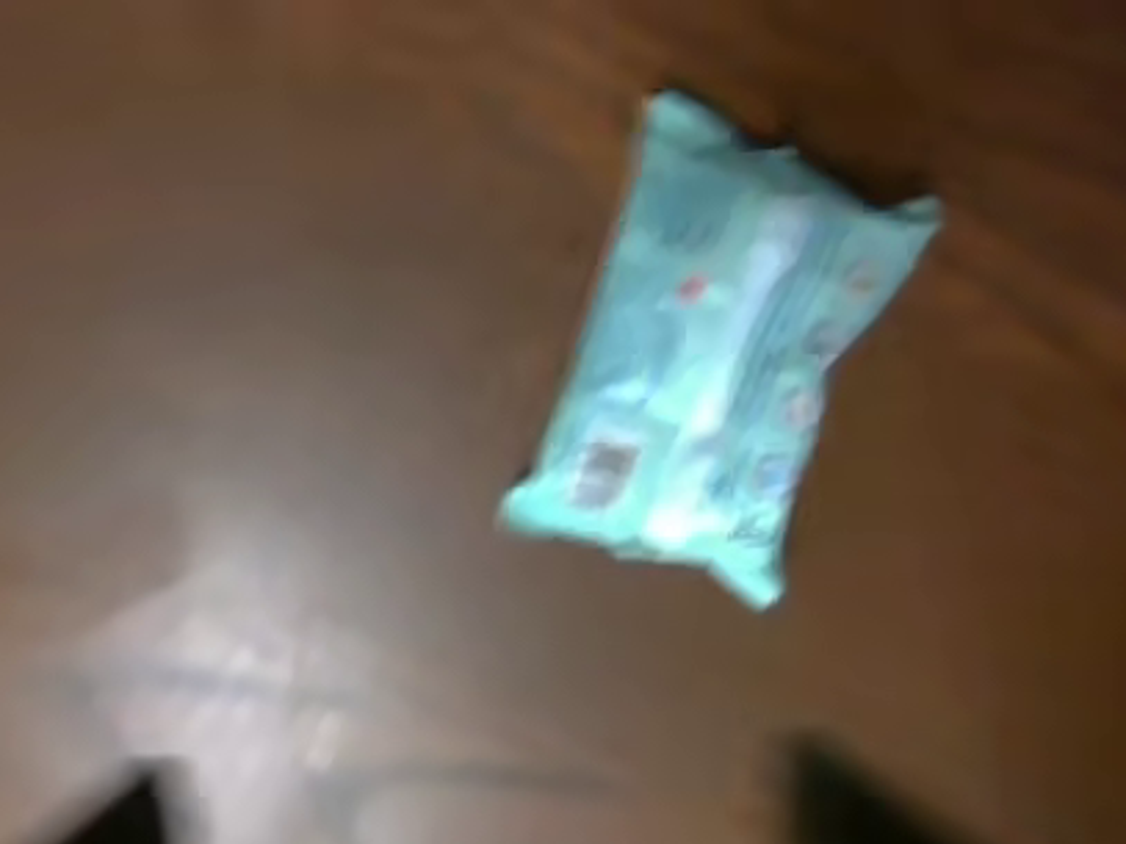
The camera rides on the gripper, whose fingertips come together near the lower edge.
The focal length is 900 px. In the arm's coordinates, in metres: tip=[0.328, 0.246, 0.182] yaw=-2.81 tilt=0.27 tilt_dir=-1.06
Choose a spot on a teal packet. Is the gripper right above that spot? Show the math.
Teal packet: pixel (756, 267)
Spot straight below the gripper: (491, 508)
Error right in the picture: about 0.077 m
Error up in the picture: about 0.073 m
Picture right, in the arm's axes = (cos(yaw), sin(yaw)) = (cos(-2.81), sin(-2.81)) = (-0.946, -0.326)
Picture up, in the arm's axes = (-sin(yaw), cos(yaw)) = (0.326, -0.946)
Move = error right * picture right + error up * picture up = 0.077 * (-0.946, -0.326) + 0.073 * (0.326, -0.946) = (-0.049, -0.094) m
Goal = tip + move = (0.328, 0.246) + (-0.049, -0.094) = (0.279, 0.152) m
Distance to move = sqrt((-0.049)^2 + (-0.094)^2) = 0.106 m
Lined up (within 0.02 m)? 0.106 >= 0.02, so no
